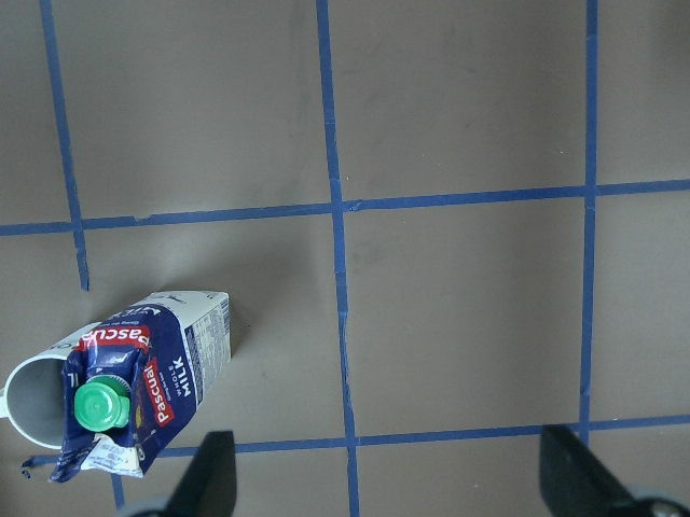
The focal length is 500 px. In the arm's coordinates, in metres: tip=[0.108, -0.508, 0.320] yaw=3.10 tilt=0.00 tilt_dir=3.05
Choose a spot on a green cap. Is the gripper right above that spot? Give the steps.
Green cap: at (101, 401)
Going straight down, the gripper lands at: (360, 281)
Error right in the image: about -0.158 m
Error up in the image: about -0.039 m
Image right, in the arm's axes = (cos(yaw), sin(yaw)) = (cos(3.10), sin(3.10)) = (-0.999, 0.042)
Image up, in the arm's axes = (-sin(yaw), cos(yaw)) = (-0.042, -0.999)
Move = error right * image right + error up * image up = -0.158 * (-0.999, 0.042) + (-0.039) * (-0.042, -0.999) = (0.159, 0.032) m
Goal = tip + move = (0.108, -0.508) + (0.159, 0.032) = (0.267, -0.476) m
Length of the move = sqrt(0.159^2 + 0.032^2) = 0.162 m
Lined up (within 0.02 m)? 0.162 >= 0.02, so no
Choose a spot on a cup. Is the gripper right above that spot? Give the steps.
Cup: at (32, 403)
Going straight down, the gripper lands at: (360, 281)
Error right in the image: about -0.280 m
Error up in the image: about -0.088 m
Image right, in the arm's axes = (cos(yaw), sin(yaw)) = (cos(3.10), sin(3.10)) = (-0.999, 0.042)
Image up, in the arm's axes = (-sin(yaw), cos(yaw)) = (-0.042, -0.999)
Move = error right * image right + error up * image up = -0.280 * (-0.999, 0.042) + (-0.088) * (-0.042, -0.999) = (0.283, 0.076) m
Goal = tip + move = (0.108, -0.508) + (0.283, 0.076) = (0.391, -0.432) m
Length of the move = sqrt(0.283^2 + 0.076^2) = 0.293 m
Lined up (within 0.02 m)? 0.293 >= 0.02, so no
